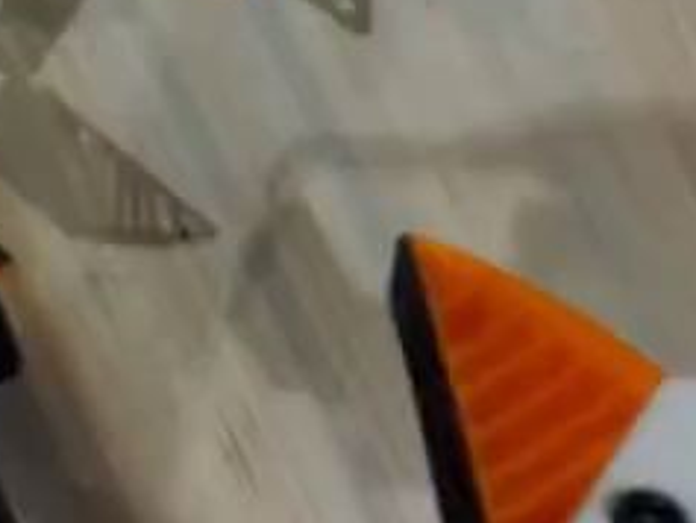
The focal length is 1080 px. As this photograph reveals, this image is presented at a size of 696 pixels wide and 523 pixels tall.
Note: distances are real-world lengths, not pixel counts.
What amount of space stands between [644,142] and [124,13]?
0.665 feet

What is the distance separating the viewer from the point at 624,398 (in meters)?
0.150

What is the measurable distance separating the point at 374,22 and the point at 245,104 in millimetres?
59

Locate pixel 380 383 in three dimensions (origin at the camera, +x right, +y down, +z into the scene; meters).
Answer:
(0.012, 0.048, 0.430)

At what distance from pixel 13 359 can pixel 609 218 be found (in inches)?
9.77

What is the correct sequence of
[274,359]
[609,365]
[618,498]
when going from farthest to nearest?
[274,359] → [609,365] → [618,498]

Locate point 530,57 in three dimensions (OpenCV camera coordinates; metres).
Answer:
(0.064, -0.074, 0.405)

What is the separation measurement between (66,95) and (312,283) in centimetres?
12.9

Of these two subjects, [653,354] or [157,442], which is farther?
[157,442]

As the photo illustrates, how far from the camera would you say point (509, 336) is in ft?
0.527

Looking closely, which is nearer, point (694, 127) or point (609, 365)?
point (609, 365)

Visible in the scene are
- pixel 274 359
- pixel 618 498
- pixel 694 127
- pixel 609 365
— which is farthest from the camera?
pixel 274 359

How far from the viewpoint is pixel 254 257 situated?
0.432m

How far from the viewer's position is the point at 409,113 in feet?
1.359

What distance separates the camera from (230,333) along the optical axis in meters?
0.438

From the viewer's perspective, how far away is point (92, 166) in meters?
0.438

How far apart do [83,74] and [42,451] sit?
0.165m

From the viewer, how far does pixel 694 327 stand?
409mm

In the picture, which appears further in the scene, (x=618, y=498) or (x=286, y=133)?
(x=286, y=133)

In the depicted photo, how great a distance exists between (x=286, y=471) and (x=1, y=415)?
0.426ft

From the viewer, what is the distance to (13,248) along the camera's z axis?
0.449 meters

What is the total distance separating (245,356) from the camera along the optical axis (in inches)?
17.24

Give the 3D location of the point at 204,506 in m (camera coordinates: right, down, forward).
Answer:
(-0.061, 0.103, 0.450)
